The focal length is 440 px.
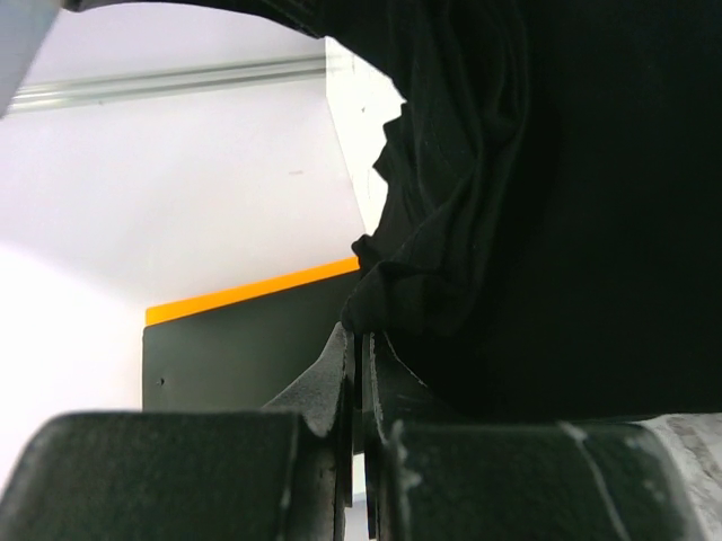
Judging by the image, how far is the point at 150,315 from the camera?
540mm

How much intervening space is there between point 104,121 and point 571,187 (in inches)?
29.80

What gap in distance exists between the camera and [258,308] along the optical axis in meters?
0.521

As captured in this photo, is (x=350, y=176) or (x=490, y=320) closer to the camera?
(x=490, y=320)

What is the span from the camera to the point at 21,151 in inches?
25.89

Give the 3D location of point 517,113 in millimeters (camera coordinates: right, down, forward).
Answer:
(55, -58, 161)

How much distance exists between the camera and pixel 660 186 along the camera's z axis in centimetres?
13.5

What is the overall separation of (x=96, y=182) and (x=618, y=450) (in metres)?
0.756

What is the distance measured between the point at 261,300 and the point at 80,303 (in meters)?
0.244

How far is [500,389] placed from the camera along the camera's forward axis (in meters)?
0.178

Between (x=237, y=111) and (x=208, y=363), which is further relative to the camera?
(x=237, y=111)

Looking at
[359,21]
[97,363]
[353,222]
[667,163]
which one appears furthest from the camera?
[353,222]

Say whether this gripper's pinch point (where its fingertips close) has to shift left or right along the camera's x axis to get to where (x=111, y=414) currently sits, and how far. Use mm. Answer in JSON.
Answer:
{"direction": "left", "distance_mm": 18}

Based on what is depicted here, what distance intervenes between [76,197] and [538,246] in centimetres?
67.5

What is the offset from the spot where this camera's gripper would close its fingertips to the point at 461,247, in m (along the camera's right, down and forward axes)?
(0.034, -0.027, 0.001)

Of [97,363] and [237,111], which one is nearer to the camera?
[97,363]

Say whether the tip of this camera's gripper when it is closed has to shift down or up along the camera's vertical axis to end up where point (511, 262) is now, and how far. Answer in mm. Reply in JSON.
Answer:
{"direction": "up", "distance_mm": 23}

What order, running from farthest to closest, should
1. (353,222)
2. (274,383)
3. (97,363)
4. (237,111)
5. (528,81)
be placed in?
(237,111), (353,222), (97,363), (274,383), (528,81)

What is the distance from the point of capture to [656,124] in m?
0.132

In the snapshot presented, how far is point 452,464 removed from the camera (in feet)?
0.102

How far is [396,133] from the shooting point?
33.2 cm

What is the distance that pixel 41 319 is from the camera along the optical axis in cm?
54.7

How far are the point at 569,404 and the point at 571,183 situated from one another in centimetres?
8.3

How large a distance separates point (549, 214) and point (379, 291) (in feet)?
0.257

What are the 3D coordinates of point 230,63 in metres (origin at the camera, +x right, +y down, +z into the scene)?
(-0.231, -0.352, 0.740)

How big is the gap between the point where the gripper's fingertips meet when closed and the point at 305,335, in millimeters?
361

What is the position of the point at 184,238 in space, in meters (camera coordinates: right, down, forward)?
(-0.257, -0.047, 0.618)
